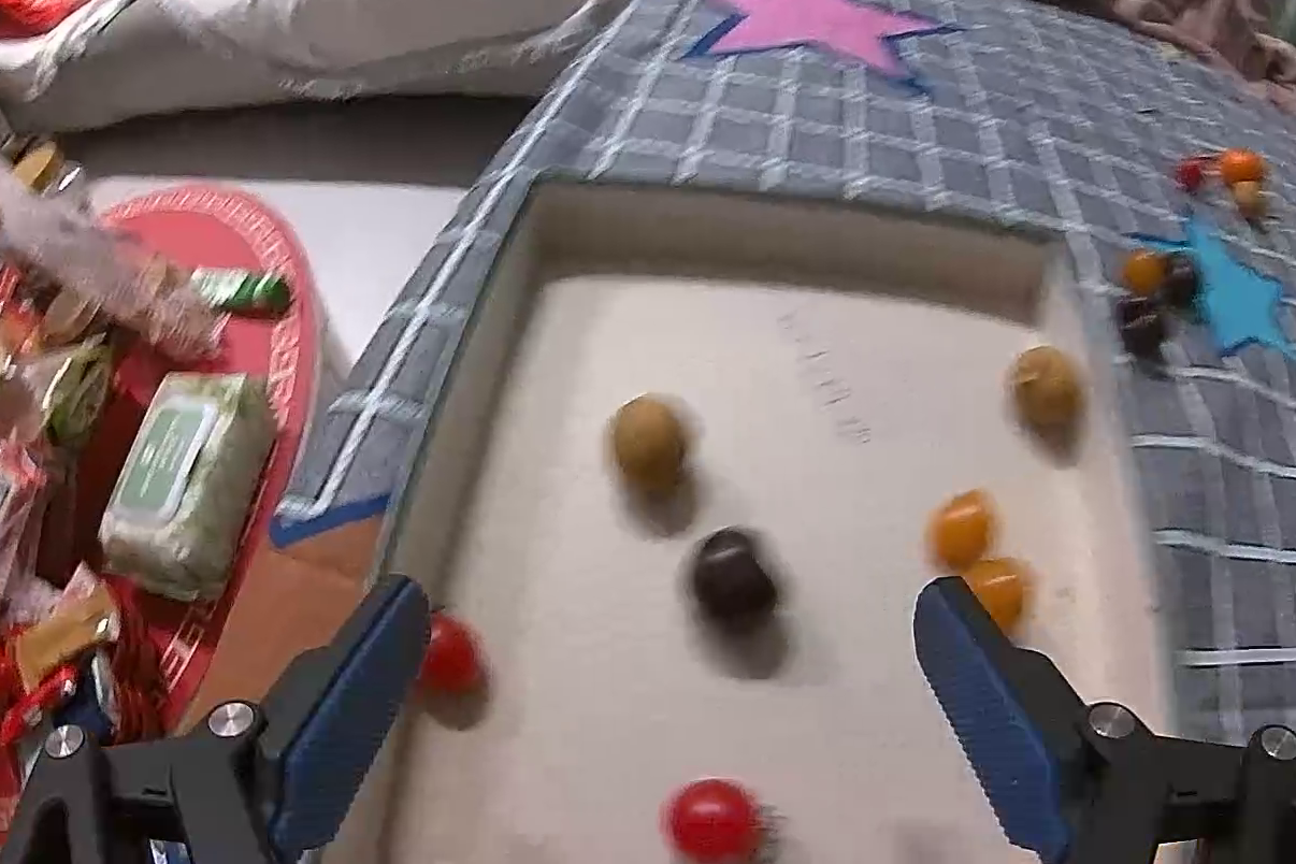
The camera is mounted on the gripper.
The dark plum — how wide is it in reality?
0.02 m
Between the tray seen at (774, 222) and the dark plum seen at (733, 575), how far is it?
0.14 m
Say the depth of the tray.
0.24 m
